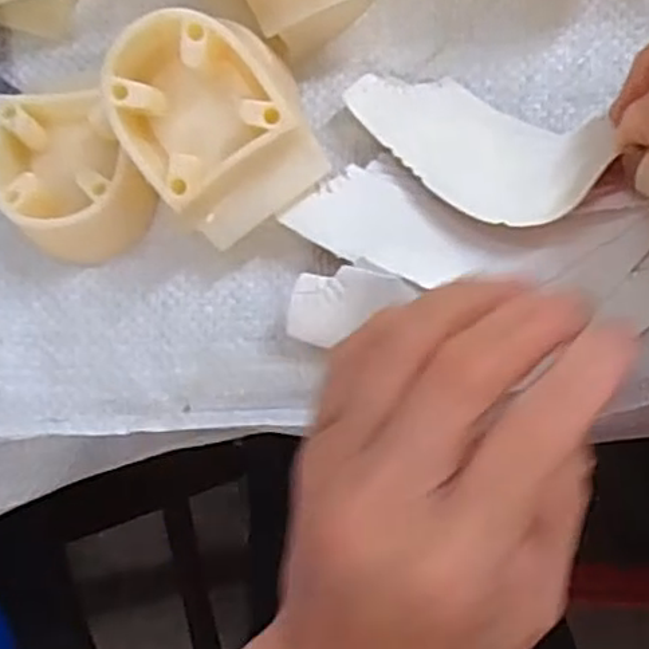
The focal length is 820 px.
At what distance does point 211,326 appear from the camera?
279 mm

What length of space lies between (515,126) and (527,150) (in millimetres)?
13

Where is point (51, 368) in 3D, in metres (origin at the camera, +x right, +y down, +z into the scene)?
(-0.087, 0.016, 0.288)

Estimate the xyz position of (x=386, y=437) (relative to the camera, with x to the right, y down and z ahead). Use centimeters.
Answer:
(1.5, 2.6, 18.5)

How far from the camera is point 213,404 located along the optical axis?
0.280 m

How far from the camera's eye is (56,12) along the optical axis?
0.312 meters

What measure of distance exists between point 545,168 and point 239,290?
4.19 inches

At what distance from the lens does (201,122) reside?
26.0 centimetres

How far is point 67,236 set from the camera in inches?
10.88

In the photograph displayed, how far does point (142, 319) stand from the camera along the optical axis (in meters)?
0.283

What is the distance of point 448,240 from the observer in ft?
0.833

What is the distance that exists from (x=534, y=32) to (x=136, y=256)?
151 millimetres

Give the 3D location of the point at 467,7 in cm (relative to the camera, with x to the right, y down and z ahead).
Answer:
(4.9, -10.5, 27.7)

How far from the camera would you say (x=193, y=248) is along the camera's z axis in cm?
28.0

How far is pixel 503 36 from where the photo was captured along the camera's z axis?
0.896ft
